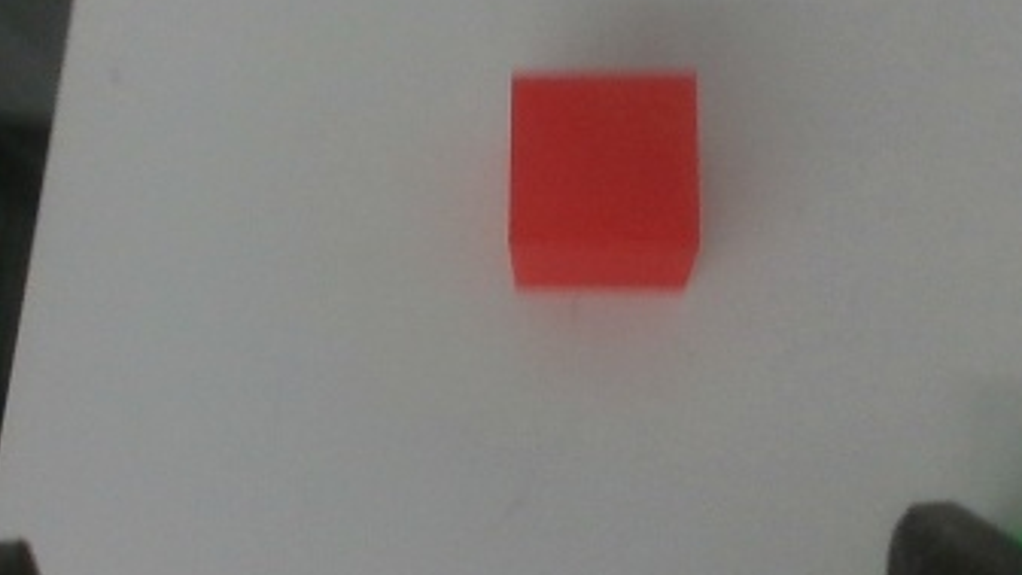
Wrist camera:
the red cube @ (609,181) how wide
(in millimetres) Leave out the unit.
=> 49
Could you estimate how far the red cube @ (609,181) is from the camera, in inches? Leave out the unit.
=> 13.9
